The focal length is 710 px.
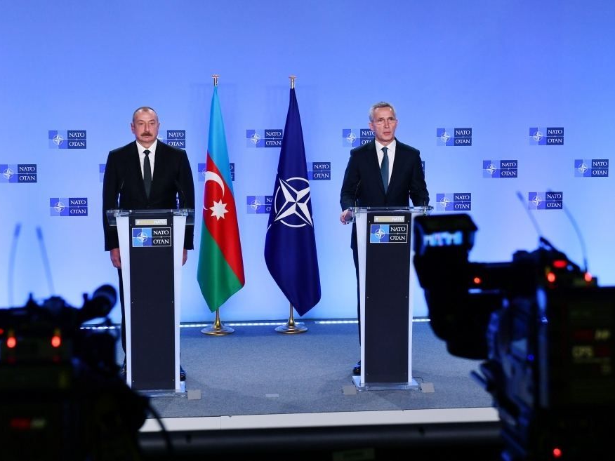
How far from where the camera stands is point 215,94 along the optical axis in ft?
19.8

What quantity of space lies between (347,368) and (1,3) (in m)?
4.35

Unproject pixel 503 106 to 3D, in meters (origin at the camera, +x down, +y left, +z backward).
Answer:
(-1.15, -1.81, -6.65)

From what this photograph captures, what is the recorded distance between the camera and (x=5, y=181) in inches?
247

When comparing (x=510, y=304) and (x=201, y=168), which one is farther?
(x=201, y=168)

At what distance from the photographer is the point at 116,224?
13.1 feet

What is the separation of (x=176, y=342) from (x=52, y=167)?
291 centimetres

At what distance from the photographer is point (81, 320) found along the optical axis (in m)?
1.65

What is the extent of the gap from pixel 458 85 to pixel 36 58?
3.80 m

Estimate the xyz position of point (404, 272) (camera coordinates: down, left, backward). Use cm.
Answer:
(25, -56, -420)

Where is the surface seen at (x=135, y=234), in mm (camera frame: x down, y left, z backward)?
(24, 972, -4006)

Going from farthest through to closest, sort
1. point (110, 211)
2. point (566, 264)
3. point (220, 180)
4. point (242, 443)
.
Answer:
point (220, 180), point (110, 211), point (242, 443), point (566, 264)

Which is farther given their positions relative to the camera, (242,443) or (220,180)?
(220,180)

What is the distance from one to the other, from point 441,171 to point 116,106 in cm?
302

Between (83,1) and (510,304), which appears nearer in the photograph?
(510,304)

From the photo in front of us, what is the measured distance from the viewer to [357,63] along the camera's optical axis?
651 centimetres

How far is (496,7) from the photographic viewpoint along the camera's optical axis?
21.5 ft

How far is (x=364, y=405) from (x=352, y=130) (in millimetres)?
3140

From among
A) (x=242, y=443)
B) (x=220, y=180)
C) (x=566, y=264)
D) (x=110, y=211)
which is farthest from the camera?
(x=220, y=180)

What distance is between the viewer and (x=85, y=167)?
20.8 feet

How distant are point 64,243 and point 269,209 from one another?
1872 mm

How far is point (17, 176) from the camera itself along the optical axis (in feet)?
20.6

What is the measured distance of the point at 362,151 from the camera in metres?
4.70
